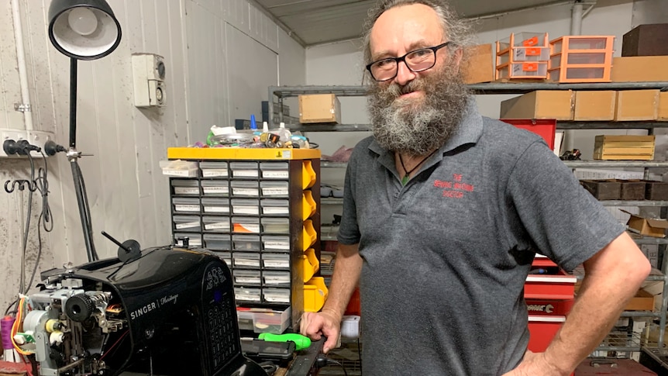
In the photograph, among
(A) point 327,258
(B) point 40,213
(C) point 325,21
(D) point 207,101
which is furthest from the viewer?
(C) point 325,21

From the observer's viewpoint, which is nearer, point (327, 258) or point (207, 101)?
point (207, 101)

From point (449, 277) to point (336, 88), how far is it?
1.84m

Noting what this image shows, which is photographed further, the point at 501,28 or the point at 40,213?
the point at 501,28

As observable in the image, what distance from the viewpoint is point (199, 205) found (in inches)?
51.4

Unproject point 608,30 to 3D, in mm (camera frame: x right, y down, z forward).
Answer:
(2582, -1479, 3645)

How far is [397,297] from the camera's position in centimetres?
102

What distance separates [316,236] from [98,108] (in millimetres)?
929

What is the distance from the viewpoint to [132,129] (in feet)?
5.04

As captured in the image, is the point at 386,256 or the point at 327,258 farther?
the point at 327,258

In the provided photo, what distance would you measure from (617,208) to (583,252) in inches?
115

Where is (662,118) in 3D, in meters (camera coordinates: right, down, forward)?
(2.05, -0.43, 2.41)

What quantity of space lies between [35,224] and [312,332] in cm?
88

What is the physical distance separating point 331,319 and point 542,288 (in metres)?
1.50

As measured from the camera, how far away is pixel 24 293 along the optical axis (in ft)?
3.62

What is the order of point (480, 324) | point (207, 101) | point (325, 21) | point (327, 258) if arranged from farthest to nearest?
point (325, 21)
point (327, 258)
point (207, 101)
point (480, 324)

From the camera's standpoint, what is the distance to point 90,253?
3.53 feet

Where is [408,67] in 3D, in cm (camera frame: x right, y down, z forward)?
(20, -32, 103)

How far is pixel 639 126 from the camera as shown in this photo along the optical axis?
254 centimetres

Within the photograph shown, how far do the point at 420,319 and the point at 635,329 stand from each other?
2.73m

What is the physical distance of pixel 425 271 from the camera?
0.98 meters

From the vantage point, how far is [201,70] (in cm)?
204

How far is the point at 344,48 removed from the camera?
4070mm
